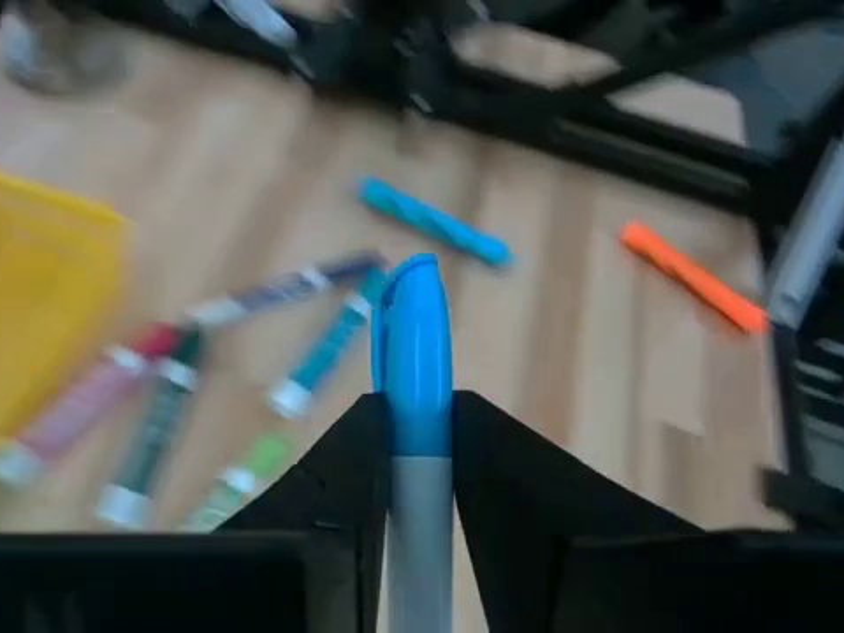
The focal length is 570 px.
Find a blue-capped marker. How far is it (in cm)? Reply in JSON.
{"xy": [380, 196], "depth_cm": 43.0}
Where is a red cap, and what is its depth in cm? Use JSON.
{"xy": [153, 341], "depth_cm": 33.9}
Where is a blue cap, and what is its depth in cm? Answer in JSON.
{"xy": [412, 366], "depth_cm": 10.1}
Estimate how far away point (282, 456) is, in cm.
31.9
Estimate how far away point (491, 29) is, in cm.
59.5
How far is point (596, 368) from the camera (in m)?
0.387
